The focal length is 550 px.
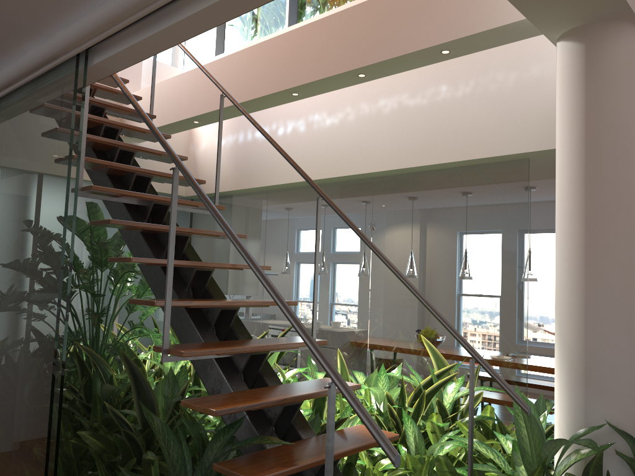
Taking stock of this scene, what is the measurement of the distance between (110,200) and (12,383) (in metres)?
0.92

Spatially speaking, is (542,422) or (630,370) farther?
(542,422)

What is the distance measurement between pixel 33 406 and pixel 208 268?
0.89m

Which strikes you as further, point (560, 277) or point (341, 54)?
point (341, 54)

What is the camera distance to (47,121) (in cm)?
229

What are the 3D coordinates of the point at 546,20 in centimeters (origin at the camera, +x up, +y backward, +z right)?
(91, -230, 96)

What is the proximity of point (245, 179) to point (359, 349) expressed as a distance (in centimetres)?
189

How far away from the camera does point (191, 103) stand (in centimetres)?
437

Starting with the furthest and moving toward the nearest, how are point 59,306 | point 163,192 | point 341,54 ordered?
point 163,192
point 341,54
point 59,306

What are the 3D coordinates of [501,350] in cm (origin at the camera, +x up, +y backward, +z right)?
(-70, -343, 115)

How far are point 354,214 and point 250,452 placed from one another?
8.41 feet

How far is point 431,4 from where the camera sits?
292 cm

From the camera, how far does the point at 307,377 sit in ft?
11.7

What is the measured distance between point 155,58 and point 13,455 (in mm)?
2616

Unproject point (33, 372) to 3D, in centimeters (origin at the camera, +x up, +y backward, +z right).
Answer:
(-53, -216, -112)

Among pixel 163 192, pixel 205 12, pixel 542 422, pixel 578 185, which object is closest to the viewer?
pixel 205 12

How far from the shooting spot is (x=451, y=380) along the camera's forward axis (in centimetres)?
289

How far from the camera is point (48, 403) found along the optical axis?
2052 mm

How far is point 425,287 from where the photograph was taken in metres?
3.84

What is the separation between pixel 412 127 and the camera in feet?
12.6

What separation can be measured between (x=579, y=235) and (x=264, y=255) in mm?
3150

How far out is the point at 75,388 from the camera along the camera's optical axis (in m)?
3.48

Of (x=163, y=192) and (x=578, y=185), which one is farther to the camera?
(x=163, y=192)
